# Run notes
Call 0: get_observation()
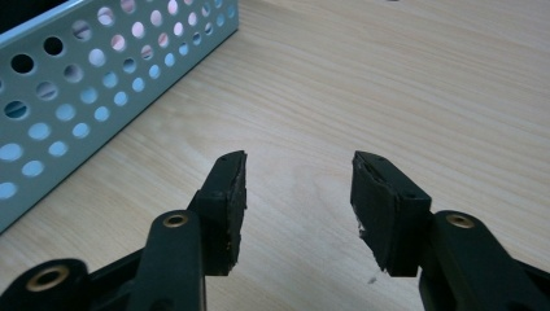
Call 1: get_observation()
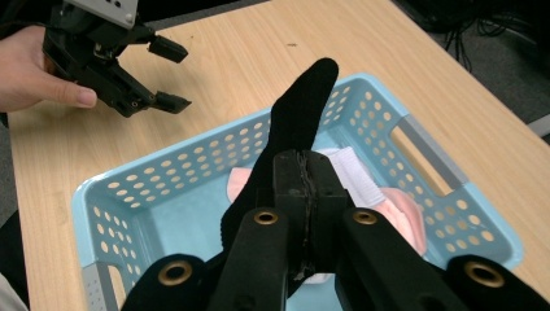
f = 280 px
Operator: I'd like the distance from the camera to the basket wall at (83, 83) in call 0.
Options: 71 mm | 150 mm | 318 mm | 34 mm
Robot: 150 mm
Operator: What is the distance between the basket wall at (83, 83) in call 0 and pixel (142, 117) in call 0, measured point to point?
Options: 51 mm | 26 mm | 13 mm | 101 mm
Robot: 51 mm
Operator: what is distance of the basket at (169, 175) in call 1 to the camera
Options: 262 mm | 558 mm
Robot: 262 mm
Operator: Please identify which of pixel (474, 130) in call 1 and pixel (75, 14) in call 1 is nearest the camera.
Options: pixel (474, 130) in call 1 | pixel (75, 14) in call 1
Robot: pixel (75, 14) in call 1
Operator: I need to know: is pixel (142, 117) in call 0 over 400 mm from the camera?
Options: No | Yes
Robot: No
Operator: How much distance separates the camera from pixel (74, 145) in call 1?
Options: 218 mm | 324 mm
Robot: 324 mm
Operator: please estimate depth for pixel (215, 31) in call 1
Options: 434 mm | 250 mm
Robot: 434 mm
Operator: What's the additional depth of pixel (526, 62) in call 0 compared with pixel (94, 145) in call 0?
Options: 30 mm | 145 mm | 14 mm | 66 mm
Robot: 66 mm
